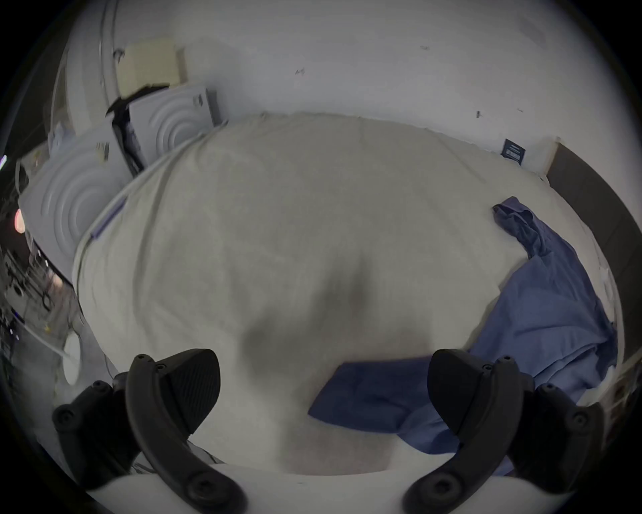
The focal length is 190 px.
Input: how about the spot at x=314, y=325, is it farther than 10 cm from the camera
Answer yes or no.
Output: Yes
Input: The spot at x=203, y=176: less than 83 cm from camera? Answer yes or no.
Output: Yes
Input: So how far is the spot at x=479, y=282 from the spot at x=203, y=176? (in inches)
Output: Estimated: 23.1 in.
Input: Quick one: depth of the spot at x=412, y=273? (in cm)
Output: The spot at x=412, y=273 sits about 22.0 cm away.
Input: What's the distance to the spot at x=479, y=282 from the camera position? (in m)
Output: 0.210 m, roughly.
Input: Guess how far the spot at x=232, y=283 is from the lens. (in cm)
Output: The depth is 20.9 cm.
